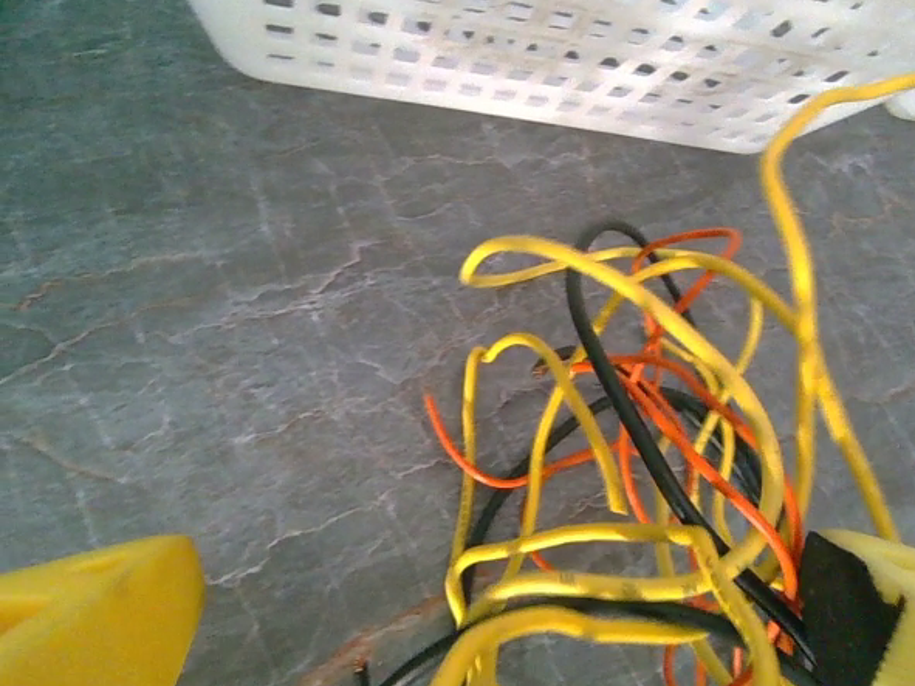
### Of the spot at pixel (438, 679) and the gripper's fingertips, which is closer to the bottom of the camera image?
The spot at pixel (438, 679).

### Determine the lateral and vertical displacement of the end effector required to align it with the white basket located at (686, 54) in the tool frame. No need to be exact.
48 mm right, 70 mm up.

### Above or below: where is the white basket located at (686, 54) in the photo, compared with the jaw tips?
Above.

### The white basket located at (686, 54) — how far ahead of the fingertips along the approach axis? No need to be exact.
Around 101 mm.

